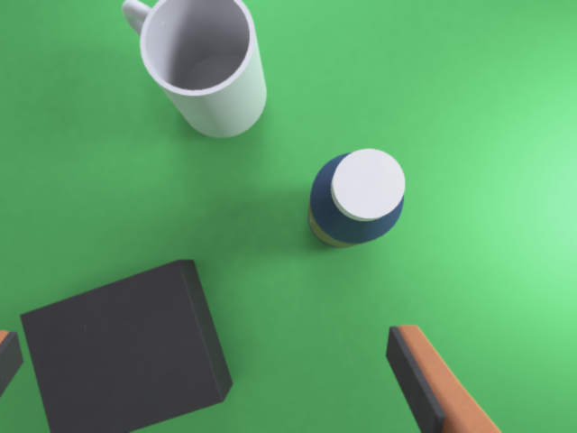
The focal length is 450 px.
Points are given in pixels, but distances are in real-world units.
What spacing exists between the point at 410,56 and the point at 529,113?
0.092m

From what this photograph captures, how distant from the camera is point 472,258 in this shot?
12.63 inches

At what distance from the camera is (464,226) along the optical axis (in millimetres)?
323

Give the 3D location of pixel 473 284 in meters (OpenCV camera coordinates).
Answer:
(0.127, 0.047, 0.319)

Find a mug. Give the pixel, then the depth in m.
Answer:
[203,60], 0.336 m

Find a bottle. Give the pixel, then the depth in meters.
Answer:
(357, 197), 0.193 meters

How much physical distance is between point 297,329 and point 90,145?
8.27 inches

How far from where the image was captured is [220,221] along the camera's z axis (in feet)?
1.074

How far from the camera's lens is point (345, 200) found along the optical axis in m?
0.193

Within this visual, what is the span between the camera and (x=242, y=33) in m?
0.290

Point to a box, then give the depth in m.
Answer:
[128,353], 0.277 m

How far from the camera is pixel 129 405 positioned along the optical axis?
0.274 meters

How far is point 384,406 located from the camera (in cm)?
31.2

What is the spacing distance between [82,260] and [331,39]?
9.88 inches

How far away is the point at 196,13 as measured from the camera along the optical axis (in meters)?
0.279

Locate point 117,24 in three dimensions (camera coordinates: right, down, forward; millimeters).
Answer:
(-136, -152, 345)

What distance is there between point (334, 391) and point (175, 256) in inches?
5.81
